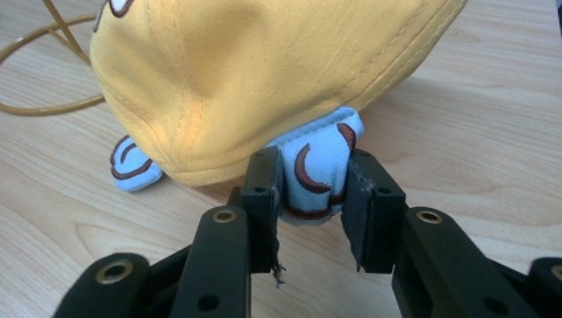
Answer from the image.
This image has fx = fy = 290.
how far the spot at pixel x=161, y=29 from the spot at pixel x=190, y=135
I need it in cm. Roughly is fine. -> Roughly 4 centimeters.
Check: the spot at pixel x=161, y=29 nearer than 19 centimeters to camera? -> Yes.
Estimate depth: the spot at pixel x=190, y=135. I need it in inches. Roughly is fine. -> It's 5 inches away.
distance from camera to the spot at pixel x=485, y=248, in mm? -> Somewhere near 143 millimeters.
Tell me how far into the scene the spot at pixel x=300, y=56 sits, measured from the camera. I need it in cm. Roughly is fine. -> It's about 10 centimeters away.
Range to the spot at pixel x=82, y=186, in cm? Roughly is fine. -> Somewhere near 18 centimeters.
